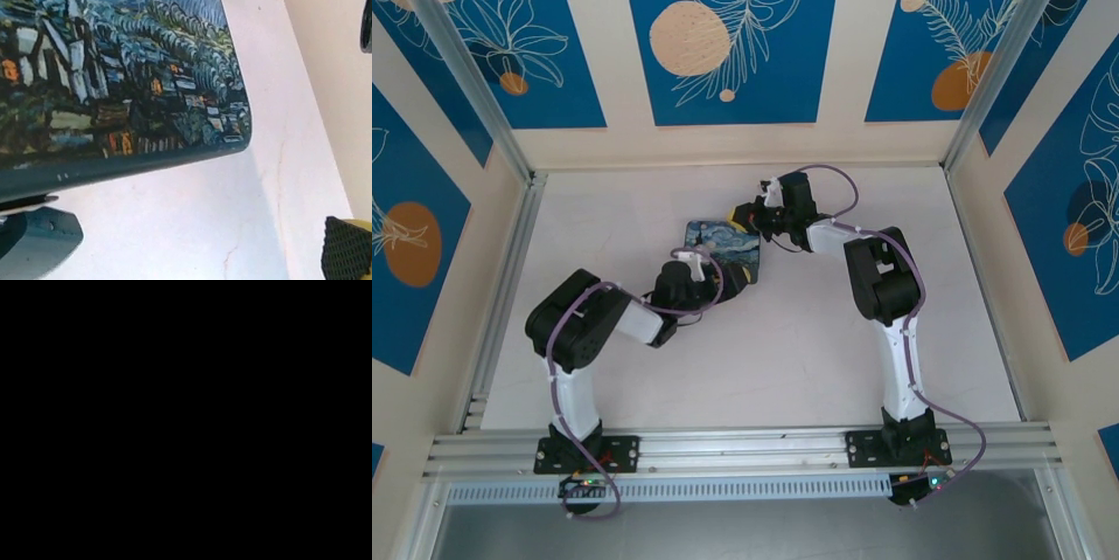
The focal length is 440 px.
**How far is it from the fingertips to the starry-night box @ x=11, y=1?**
5.9 centimeters.

